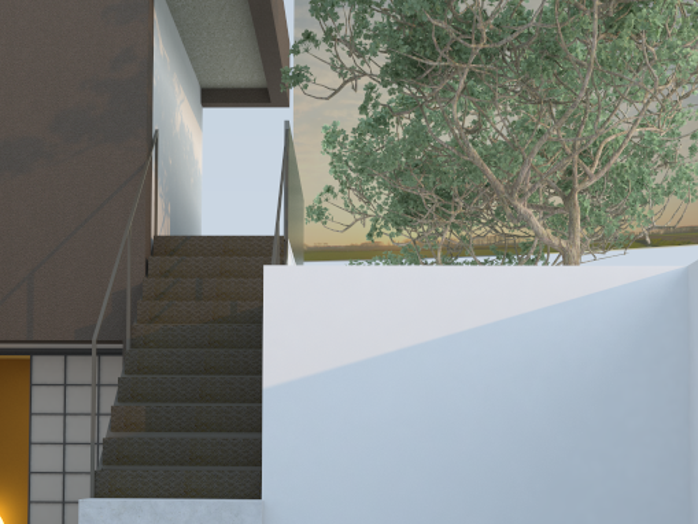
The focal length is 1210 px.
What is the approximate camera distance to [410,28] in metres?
10.7

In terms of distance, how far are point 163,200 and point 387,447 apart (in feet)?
14.1

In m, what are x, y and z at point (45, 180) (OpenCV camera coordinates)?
(-2.52, -0.67, 10.16)

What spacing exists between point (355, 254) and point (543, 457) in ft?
48.8

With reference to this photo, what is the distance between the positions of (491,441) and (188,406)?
217cm

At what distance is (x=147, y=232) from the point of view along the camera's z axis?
33.4ft

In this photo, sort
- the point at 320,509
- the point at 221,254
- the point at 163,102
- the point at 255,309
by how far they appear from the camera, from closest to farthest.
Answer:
the point at 320,509 → the point at 255,309 → the point at 221,254 → the point at 163,102

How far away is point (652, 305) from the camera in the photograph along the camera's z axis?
782cm

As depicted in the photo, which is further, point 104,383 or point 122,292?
point 104,383

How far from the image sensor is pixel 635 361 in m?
7.76

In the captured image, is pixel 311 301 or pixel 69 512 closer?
pixel 311 301

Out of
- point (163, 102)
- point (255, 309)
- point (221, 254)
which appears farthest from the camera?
point (163, 102)

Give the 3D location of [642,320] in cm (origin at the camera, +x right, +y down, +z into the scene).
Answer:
(187, 38, 780)

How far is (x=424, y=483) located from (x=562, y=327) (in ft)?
4.39

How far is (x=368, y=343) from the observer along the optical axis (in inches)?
306

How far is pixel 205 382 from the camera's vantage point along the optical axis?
867cm

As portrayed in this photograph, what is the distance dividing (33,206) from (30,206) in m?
0.02

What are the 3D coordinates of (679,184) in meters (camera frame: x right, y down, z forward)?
(4.11, -0.94, 15.43)

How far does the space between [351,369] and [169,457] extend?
1.42 meters

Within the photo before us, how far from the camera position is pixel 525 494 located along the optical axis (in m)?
7.62

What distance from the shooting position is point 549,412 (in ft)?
25.3

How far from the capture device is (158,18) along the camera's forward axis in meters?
11.0
